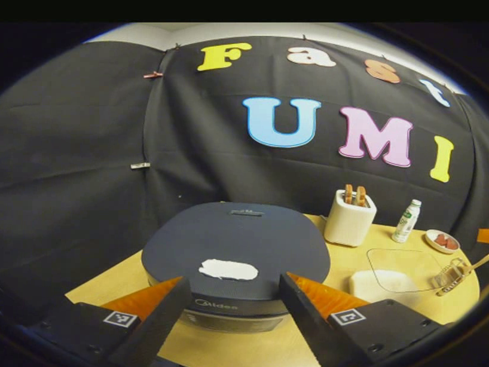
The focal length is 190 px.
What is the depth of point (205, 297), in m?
0.174
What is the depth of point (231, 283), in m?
0.190
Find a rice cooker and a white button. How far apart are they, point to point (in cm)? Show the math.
Rice cooker: pixel (233, 241), depth ~ 26.3 cm
White button: pixel (228, 269), depth ~ 20.9 cm
Gap in the image plane ~ 2.7 cm
Depth gap = 26.3 - 20.9 = 5.4 cm
Total distance = sqrt(gap in the image plane**2 + depth gap**2) = sqrt(2.7**2 + 5.4**2) = 6.0 cm
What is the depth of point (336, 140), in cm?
68.5
